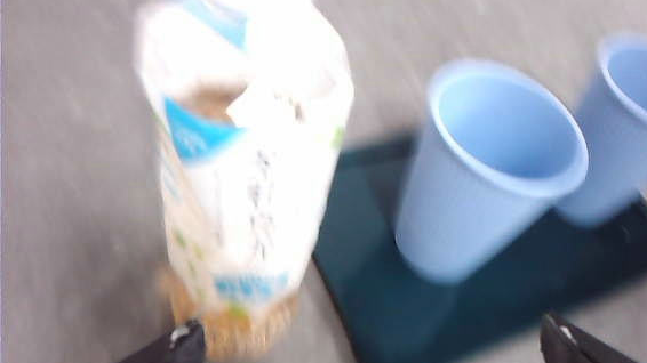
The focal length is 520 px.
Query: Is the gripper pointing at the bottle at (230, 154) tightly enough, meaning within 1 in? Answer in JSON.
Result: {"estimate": false}
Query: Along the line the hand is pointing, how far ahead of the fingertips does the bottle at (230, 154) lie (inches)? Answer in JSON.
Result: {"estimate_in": 1.6}
